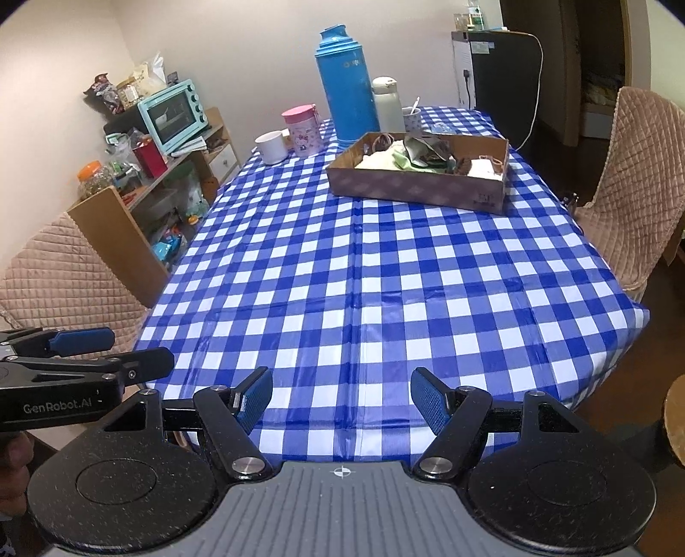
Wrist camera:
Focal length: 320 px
1. Please identify which of the blue thermos seen at (346, 84) and pixel (356, 494) is nearest the camera.
[1] the blue thermos seen at (346, 84)
[2] pixel (356, 494)
[2] pixel (356, 494)
2. Say the depth of the shallow cardboard box seen at (411, 184).
[1] 35 centimetres
[2] 54 centimetres
[2] 54 centimetres
3. Which sits further from the lens, the blue-and-white checked table seen at (385, 274) or pixel (569, 334)?
[1] the blue-and-white checked table seen at (385, 274)
[2] pixel (569, 334)
[1] the blue-and-white checked table seen at (385, 274)
4. Find the depth of pixel (448, 370).
[1] 33 centimetres
[2] 62 centimetres
[1] 33 centimetres
5. What depth does the camera see pixel (236, 30) at?
[1] 190 centimetres
[2] 335 centimetres
[3] 108 centimetres
[4] 590 centimetres
[3] 108 centimetres
6. In this image, is pixel (231, 475) over 3 centimetres away from the camera?
[1] Yes
[2] No
[1] Yes
7. What's the distance between the shallow cardboard box seen at (411, 184) and the blue thermos seen at (346, 84)?
[1] 98 centimetres
[2] 39 centimetres
[3] 62 centimetres
[2] 39 centimetres
8. How far is pixel (439, 49) from where the picture was taken?
[1] 110 centimetres
[2] 65 centimetres
[1] 110 centimetres
